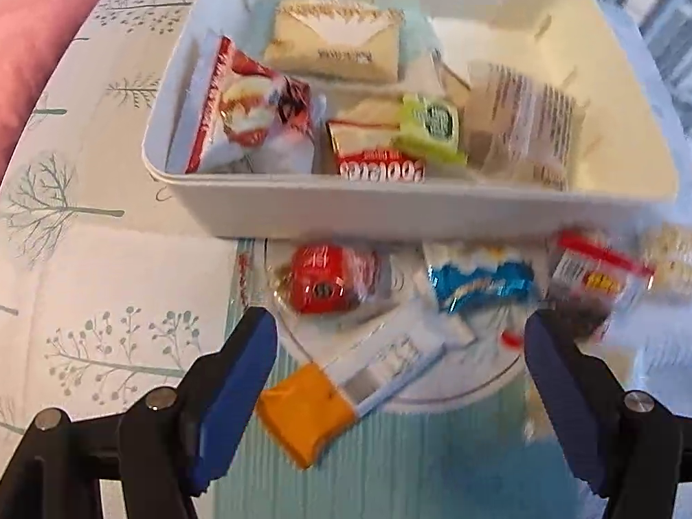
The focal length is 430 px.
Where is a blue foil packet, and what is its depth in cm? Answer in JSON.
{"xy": [468, 279], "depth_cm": 24.7}
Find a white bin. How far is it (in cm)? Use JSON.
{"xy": [487, 3], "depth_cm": 36.5}
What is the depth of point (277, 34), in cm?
31.1
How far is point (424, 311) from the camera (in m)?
0.246
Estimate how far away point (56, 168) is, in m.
0.248
